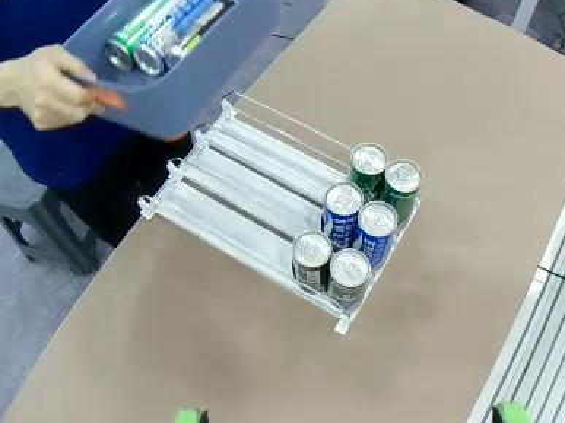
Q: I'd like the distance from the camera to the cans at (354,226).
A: Roughly 704 mm from the viewpoint.
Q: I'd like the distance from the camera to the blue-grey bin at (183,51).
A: Roughly 650 mm from the viewpoint.
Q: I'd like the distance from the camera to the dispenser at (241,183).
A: Roughly 855 mm from the viewpoint.
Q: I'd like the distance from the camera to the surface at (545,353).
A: Roughly 833 mm from the viewpoint.
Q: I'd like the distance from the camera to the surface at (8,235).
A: Roughly 1863 mm from the viewpoint.
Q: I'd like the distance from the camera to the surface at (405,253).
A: Roughly 793 mm from the viewpoint.
